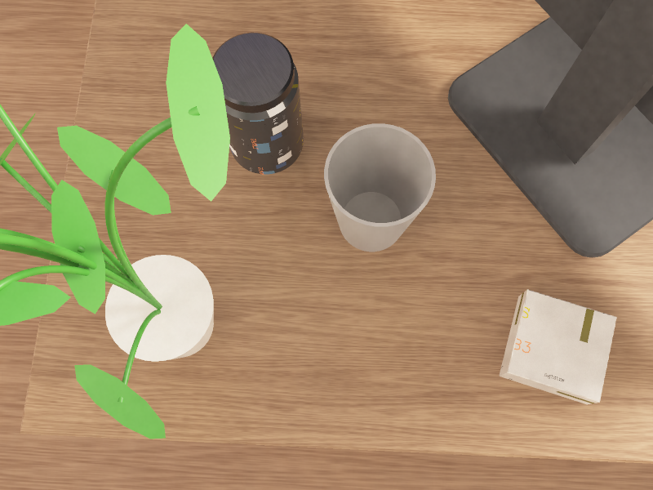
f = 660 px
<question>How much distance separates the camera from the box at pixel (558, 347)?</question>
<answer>around 55.0 centimetres</answer>
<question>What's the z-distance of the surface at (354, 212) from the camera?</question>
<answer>around 61.3 centimetres</answer>
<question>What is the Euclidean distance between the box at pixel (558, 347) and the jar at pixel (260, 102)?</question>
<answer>around 31.5 centimetres</answer>
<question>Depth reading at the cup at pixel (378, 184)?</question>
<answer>around 60.4 centimetres</answer>
